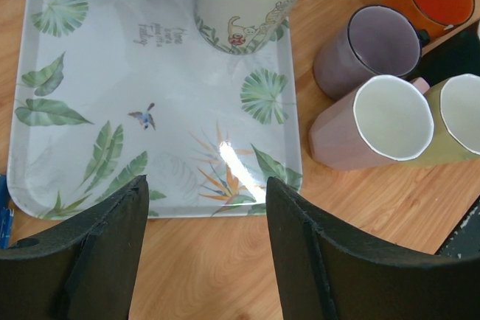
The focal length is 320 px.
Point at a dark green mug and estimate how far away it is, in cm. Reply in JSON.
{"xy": [478, 52], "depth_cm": 33.3}
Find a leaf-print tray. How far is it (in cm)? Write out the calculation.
Position in the image: (139, 102)
Edge pixels: (15, 92), (294, 92)
Size in the image = 294 − 15 = 279 px
Physical size ≈ 30.8 cm
Distance = focal length × physical size ÷ size in the image = 320 × 30.8 ÷ 279 = 35.3 cm
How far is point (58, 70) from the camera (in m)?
0.351
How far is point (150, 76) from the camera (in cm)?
36.7
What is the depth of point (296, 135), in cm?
37.2
